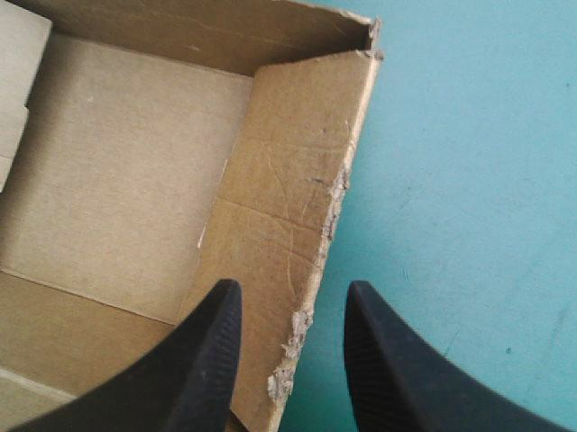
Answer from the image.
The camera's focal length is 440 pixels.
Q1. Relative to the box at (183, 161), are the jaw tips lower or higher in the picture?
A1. lower

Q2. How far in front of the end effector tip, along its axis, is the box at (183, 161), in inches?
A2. 6 in

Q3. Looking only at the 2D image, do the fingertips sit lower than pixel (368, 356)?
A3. no

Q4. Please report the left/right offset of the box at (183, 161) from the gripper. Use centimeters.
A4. 7 cm left

